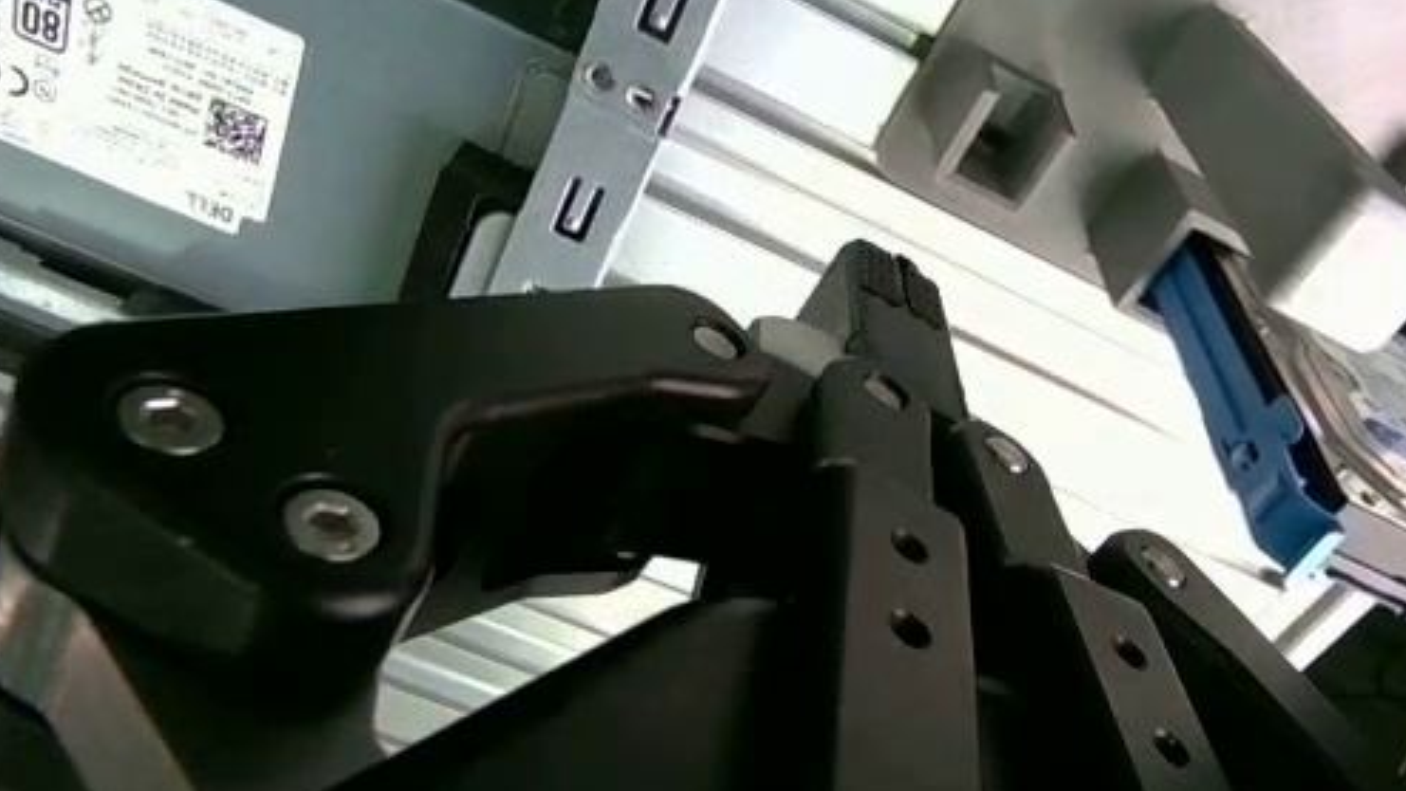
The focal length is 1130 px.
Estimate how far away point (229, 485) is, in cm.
7.1
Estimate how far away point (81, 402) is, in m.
0.071
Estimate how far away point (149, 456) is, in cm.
7.0
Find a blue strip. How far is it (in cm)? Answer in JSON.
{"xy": [1250, 425], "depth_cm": 26.2}
